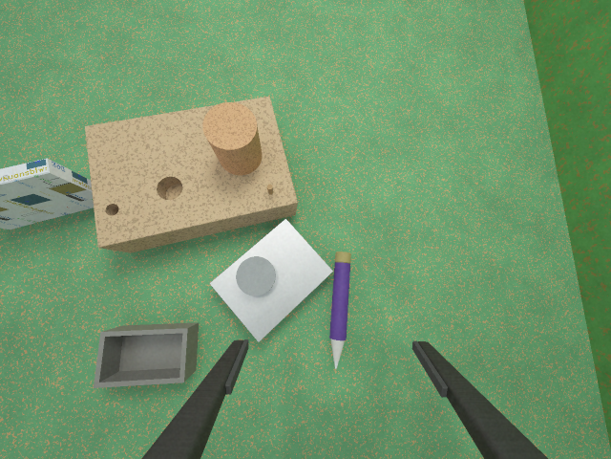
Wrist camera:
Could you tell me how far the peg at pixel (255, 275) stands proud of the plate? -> 1.2cm
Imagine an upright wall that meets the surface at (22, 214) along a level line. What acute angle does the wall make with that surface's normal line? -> 90 degrees
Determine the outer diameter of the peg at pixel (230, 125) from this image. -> 4.3cm
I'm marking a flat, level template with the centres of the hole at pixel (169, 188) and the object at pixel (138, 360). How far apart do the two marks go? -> 15.4cm
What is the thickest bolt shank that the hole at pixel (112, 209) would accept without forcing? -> 1.2cm
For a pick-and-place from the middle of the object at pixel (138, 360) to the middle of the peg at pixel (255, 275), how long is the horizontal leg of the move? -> 12.2cm
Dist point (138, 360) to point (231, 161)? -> 21.5cm
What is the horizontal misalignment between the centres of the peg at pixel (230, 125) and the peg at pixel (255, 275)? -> 12.1cm
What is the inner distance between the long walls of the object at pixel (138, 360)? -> 3.7cm
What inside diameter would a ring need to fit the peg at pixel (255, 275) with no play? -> 3.7cm
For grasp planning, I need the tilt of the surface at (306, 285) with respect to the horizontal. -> 0 degrees
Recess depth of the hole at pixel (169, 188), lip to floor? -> 1.8cm
